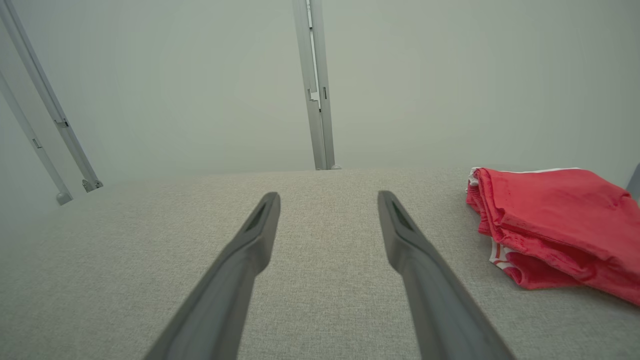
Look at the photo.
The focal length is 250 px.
In camera coordinates, pixel column 289, row 308 has a depth of 24.0 centimeters.
The distance between the lens and pixel column 307, row 69 is 73.3 centimeters.
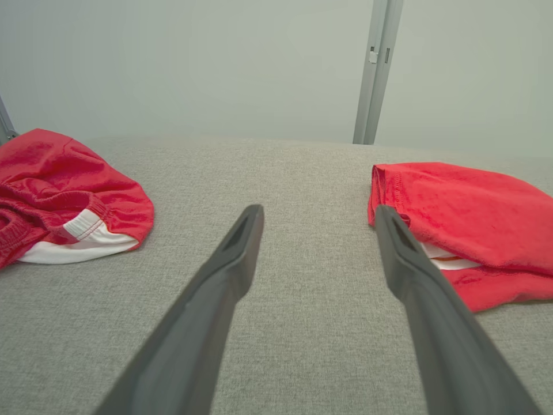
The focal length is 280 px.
In camera coordinates, pixel column 16, row 305 has a depth of 22.8 centimeters.
The distance between the lens and pixel column 323, row 222 is 29.1 centimeters.
